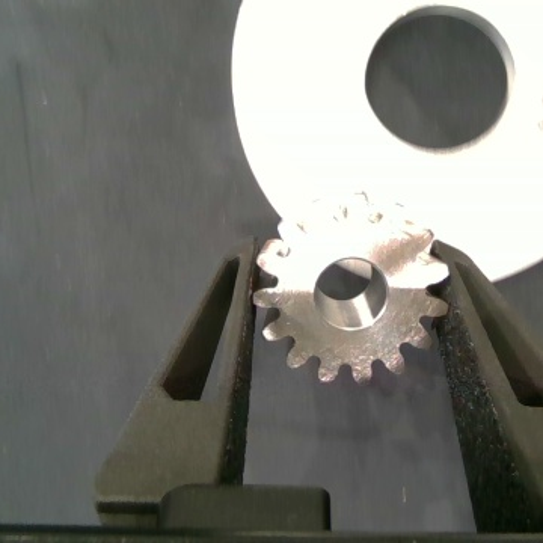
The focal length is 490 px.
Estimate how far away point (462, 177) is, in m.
0.166
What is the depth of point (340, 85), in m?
0.161
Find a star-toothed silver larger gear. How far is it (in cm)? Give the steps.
Location: (323, 249)
Edges: (278, 309), (444, 264)
Span in pixels = √((444 - 278)² + (309 - 264)²) = 172 px
Actual span ≈ 3.6 cm
Distance = focal length · actual span / span in pixels = 490 · 3.6 / 172 = 10.3 cm
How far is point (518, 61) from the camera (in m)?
0.162
